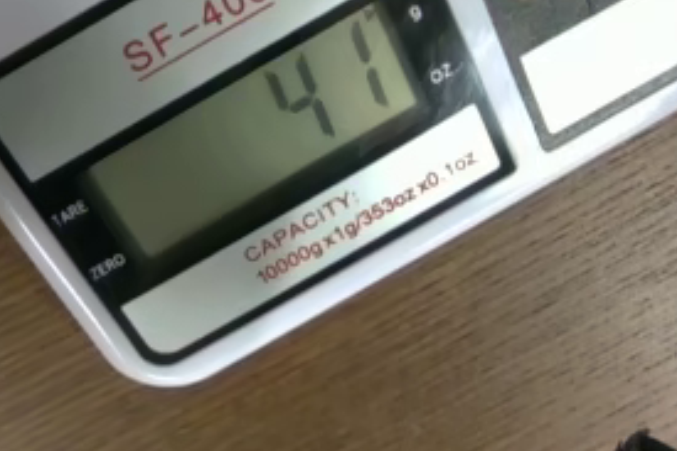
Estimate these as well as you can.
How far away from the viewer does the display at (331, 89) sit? 4.8in
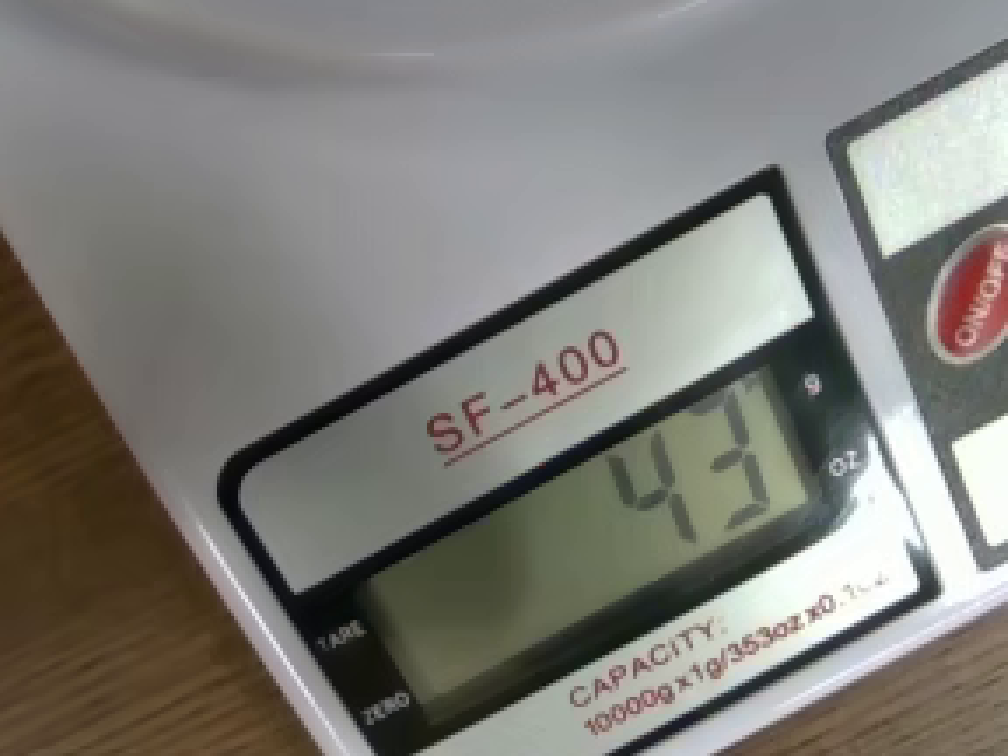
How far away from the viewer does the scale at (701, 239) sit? 4.7in
